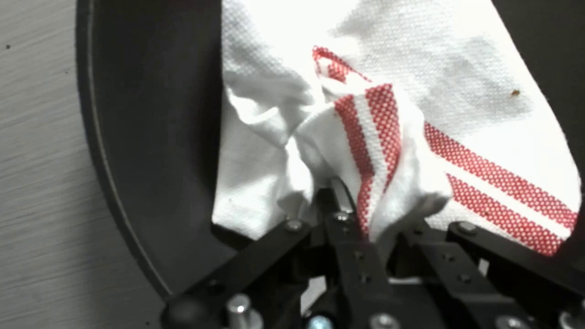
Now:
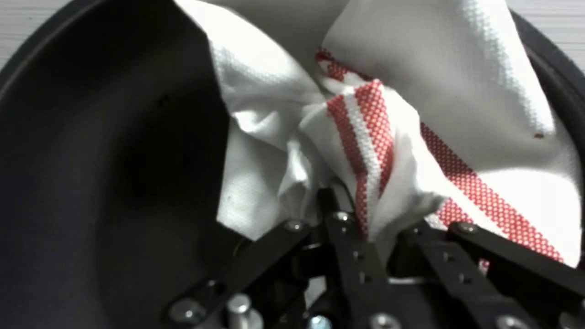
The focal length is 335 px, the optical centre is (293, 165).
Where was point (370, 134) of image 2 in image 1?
moved
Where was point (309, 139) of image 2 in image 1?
moved
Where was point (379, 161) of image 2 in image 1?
moved
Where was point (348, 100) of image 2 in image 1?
moved
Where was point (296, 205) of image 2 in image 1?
moved
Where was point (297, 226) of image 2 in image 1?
on the gripper
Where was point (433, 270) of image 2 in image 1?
on the gripper
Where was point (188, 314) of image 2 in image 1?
on the gripper
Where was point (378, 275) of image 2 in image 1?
on the gripper
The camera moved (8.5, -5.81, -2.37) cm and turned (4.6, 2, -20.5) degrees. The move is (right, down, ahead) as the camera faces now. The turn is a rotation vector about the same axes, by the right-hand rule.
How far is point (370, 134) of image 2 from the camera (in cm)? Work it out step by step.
Same point in image 1: it moved, so can't triangulate
Depth by eye ≈ 13.3 cm
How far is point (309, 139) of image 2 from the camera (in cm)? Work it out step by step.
Same point in image 1: it moved, so can't triangulate
Depth by eye ≈ 15.8 cm
